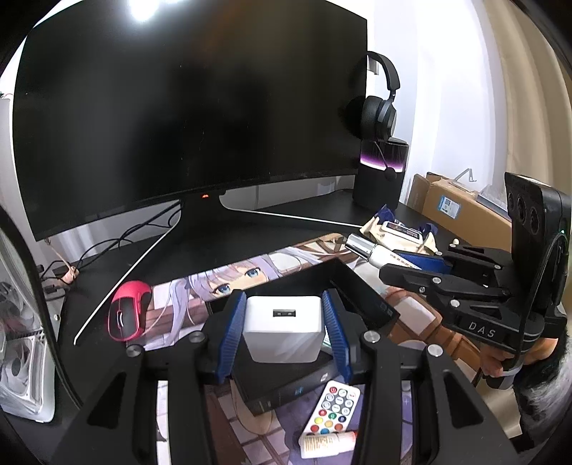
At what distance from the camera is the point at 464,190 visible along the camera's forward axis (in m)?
0.48

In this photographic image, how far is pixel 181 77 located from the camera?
7.68 inches

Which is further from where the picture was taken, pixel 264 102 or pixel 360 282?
pixel 264 102

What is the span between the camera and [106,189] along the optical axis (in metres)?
0.21

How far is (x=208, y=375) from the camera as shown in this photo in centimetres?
6.1

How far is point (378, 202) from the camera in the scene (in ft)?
1.73

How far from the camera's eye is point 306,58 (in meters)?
0.26

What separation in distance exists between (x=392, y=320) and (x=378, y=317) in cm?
3.4

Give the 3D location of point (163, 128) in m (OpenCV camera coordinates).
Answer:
(-0.152, -0.137, 0.220)

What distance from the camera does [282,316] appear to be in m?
0.11

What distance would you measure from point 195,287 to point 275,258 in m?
0.15

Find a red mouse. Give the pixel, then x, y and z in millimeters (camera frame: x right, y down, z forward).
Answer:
(127, 315), at (-212, 104, 226)

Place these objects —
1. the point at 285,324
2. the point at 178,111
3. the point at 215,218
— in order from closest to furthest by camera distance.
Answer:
the point at 285,324 → the point at 178,111 → the point at 215,218

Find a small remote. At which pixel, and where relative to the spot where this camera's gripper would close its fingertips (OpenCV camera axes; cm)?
(331, 411), offset (4.7, 14.2, 3.8)

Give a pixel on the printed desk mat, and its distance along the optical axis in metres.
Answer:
[222, 283], 0.335 metres

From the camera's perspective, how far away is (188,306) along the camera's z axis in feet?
0.95

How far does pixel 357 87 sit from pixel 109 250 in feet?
2.07

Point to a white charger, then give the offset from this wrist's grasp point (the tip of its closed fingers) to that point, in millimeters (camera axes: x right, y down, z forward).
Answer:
[282,327], offset (-1, 10, -27)

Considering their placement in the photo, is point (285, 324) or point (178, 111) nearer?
point (285, 324)

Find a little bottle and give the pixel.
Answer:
(325, 444)

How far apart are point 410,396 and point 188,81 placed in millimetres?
463

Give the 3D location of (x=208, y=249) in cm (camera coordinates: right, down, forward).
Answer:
(-14.8, 2.3, 40.6)
